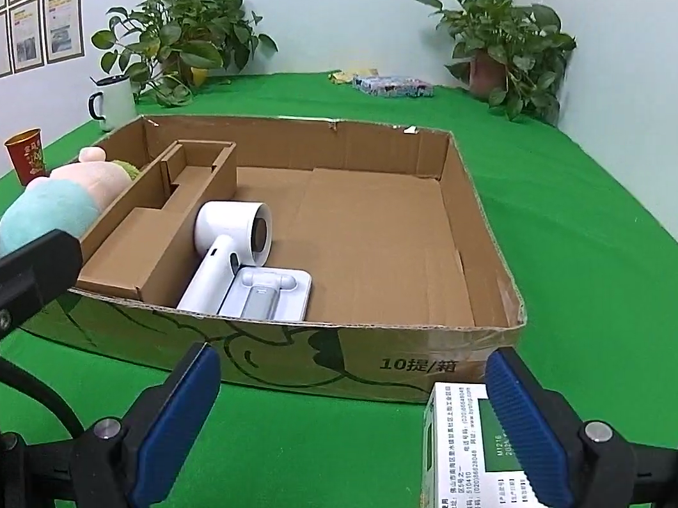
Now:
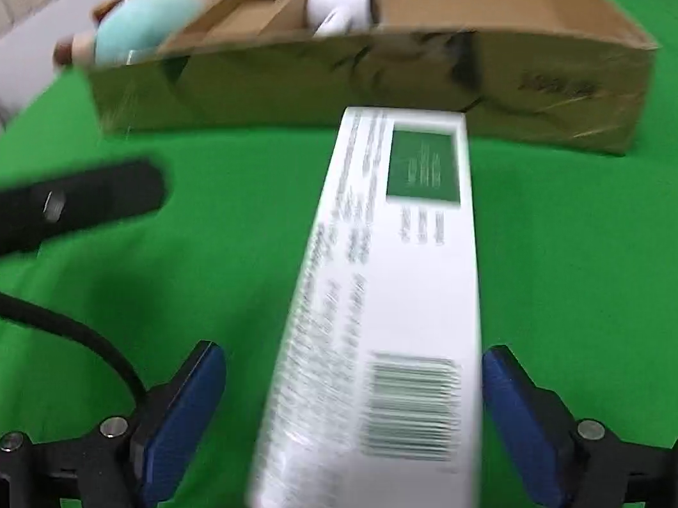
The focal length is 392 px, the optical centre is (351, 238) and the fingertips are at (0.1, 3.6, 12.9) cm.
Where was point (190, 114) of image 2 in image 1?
[83, 339]
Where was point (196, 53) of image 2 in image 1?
[87, 295]
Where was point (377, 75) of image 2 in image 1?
[248, 353]
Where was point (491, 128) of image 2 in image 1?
[354, 394]
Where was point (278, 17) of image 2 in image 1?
[165, 255]
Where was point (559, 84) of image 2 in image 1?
[420, 364]
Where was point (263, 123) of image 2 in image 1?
[150, 364]
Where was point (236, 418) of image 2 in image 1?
out of view
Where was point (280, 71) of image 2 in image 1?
[163, 331]
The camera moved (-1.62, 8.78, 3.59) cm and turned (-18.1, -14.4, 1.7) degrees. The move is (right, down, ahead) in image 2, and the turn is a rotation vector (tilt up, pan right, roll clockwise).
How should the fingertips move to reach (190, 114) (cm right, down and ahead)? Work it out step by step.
Same point in image 1: (83, 339)
Lens distortion: too large to triangulate
Depth ≈ 26.2 cm
Right of the camera ≈ -11.9 cm
Down from the camera ≈ -9.2 cm
From the fingertips = (right, down, depth) − fingertips = (-11.9, -9.2, 26.2) − (0.1, 3.6, 12.9) = (-12.0, -12.8, 13.3) cm
Between the fingers? no
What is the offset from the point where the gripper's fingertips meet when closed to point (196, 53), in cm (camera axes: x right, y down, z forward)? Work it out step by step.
Same point in image 1: (87, 295)
Lens distortion: too large to triangulate
Depth ≈ 21.7 cm
Right of the camera ≈ -10.0 cm
Down from the camera ≈ -11.8 cm
From the fingertips = (right, down, depth) − fingertips = (-10.0, -11.8, 21.7) − (0.1, 3.6, 12.9) = (-10.1, -15.4, 8.8) cm
Between the fingers? no
